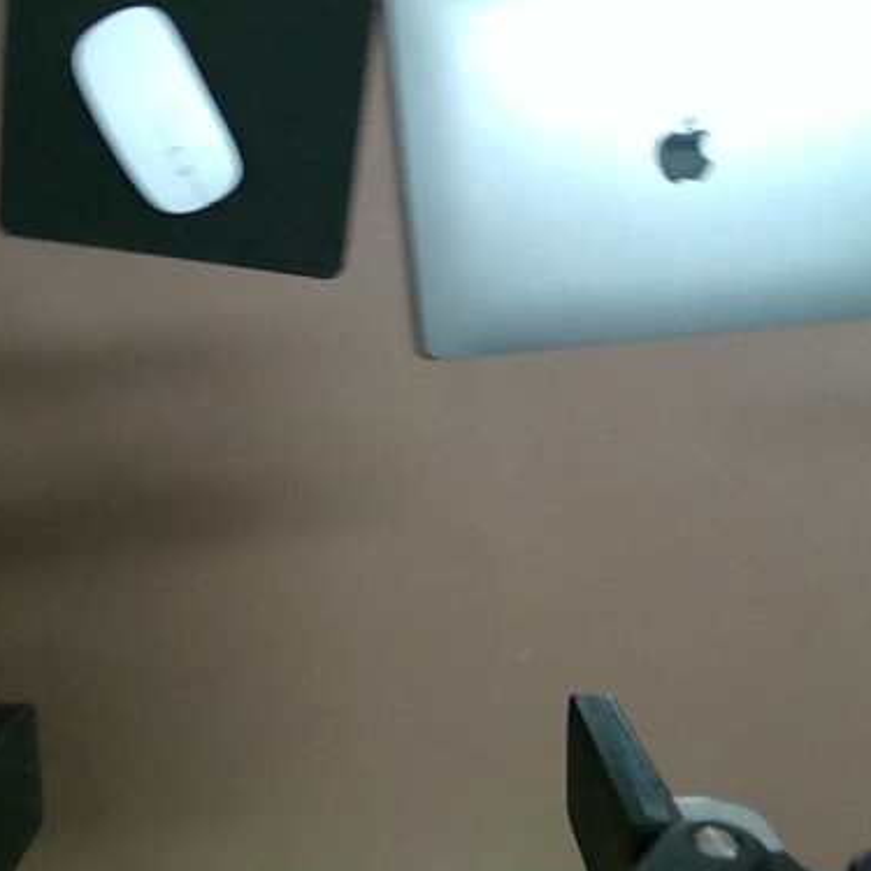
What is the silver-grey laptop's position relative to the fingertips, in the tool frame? right by 7.2 inches; up by 6.5 inches; forward by 13.6 inches
